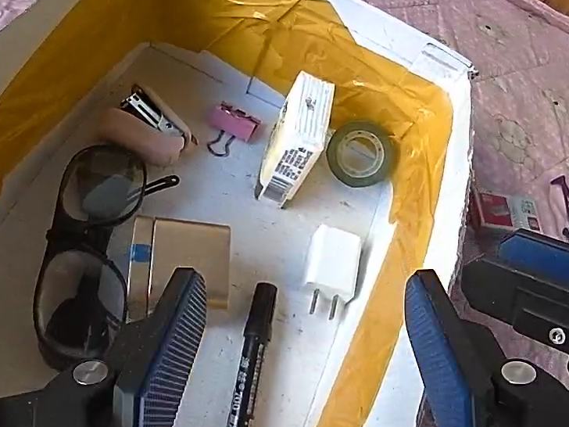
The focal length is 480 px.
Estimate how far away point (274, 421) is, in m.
0.242
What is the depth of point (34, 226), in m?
0.257
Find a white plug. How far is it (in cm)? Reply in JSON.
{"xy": [332, 270], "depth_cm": 28.8}
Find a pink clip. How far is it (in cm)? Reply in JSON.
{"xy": [234, 123], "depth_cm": 33.9}
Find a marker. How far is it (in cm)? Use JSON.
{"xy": [245, 395], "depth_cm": 23.4}
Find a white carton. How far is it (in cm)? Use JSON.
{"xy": [298, 140], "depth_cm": 26.8}
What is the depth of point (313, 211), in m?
0.331
